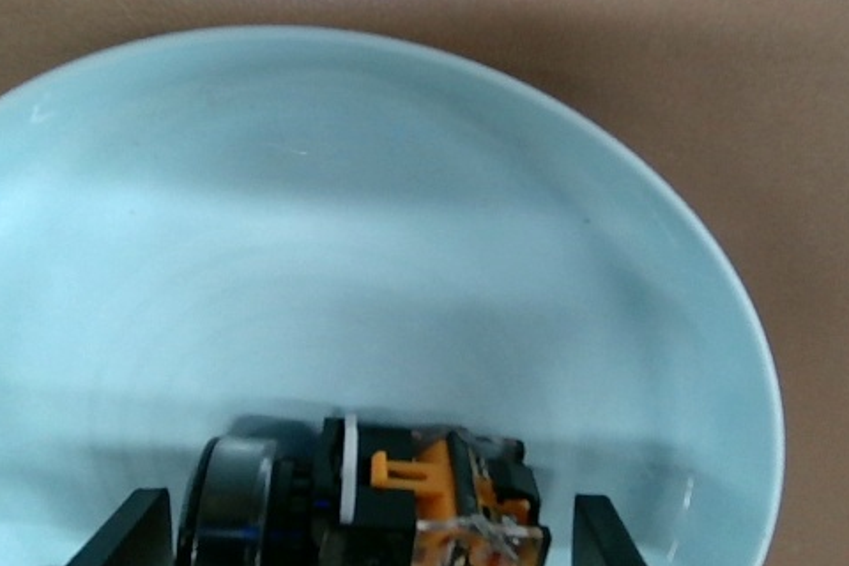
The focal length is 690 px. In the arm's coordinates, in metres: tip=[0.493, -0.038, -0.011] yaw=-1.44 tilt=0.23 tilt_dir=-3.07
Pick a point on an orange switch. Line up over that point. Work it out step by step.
Orange switch: pixel (367, 542)
Where the gripper would land: (378, 510)
Gap right in the picture ~ 0.001 m
Gap up in the picture ~ 0.022 m, after correcting for the viewing angle (in raw pixels, the point is below the landing spot)
Picture right, in the arm's axes = (cos(yaw), sin(yaw)) = (cos(-1.44), sin(-1.44)) = (0.130, -0.991)
Picture up, in the arm's axes = (-sin(yaw), cos(yaw)) = (0.991, 0.130)
Move = gap right * picture right + gap up * picture up = 0.001 * (0.130, -0.991) + 0.022 * (0.991, 0.130) = (0.022, 0.002) m
Target = tip + move = (0.493, -0.038) + (0.022, 0.002) = (0.515, -0.036) m
Length of the move = sqrt(0.022**2 + 0.002**2) = 0.022 m
Already lined up (within 0.02 m)? 0.022 >= 0.02, so no
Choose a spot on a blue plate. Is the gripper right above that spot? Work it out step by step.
Blue plate: pixel (66, 276)
Where the gripper would land: (378, 510)
Gap right in the picture ~ -0.059 m
Gap up in the picture ~ 0.063 m
Picture right, in the arm's axes = (cos(yaw), sin(yaw)) = (cos(-1.44), sin(-1.44)) = (0.130, -0.991)
Picture up, in the arm's axes = (-sin(yaw), cos(yaw)) = (0.991, 0.130)
Move = gap right * picture right + gap up * picture up = -0.059 * (0.130, -0.991) + 0.063 * (0.991, 0.130) = (0.055, 0.067) m
Target = tip + move = (0.493, -0.038) + (0.055, 0.067) = (0.548, 0.029) m
Length of the move = sqrt(0.055**2 + 0.067**2) = 0.087 m
Lined up (within 0.02 m)? 0.087 >= 0.02, so no
